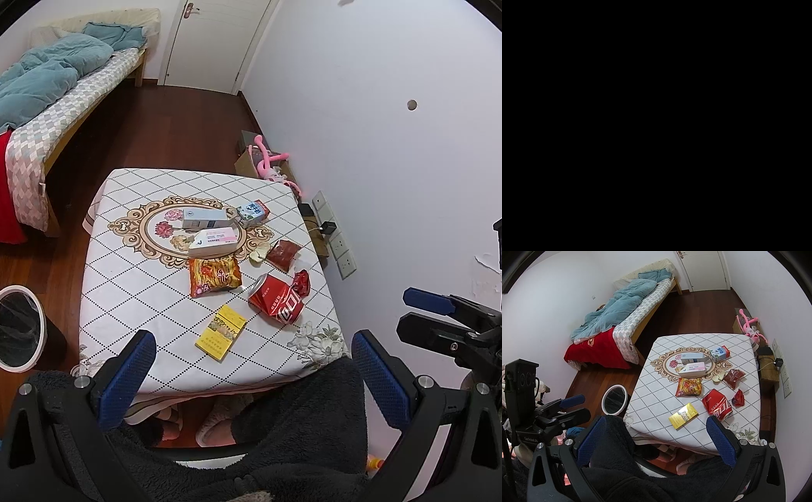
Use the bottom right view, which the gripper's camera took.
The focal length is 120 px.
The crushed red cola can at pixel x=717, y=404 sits 0.35 m from the camera.
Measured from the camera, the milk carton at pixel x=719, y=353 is 0.45 m away.
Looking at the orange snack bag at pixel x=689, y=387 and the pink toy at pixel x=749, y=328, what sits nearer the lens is the orange snack bag.
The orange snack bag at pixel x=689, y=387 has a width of 0.07 m.
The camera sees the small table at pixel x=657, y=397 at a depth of 0.51 m.
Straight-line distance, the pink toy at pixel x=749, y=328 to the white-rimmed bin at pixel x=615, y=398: 1.36 m.
